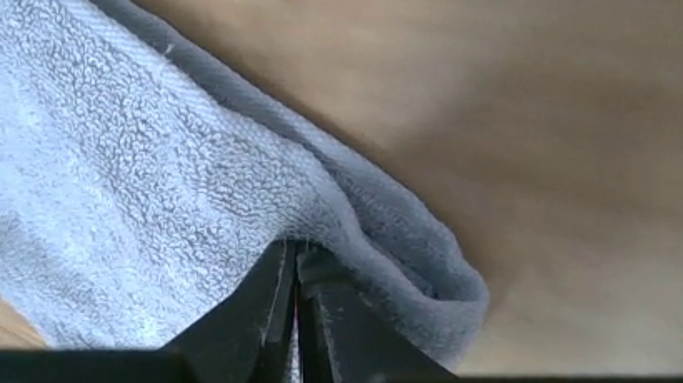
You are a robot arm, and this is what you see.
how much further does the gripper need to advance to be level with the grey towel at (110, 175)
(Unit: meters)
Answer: The forward offset of the grey towel at (110, 175) from the gripper's fingertips along the approach axis is 0.026 m.
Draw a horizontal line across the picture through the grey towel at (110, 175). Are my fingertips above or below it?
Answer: In the picture, the fingertips are below the grey towel at (110, 175).
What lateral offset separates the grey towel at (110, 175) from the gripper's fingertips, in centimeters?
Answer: With respect to the gripper tips, the lateral displacement of the grey towel at (110, 175) is 4.8 cm left.
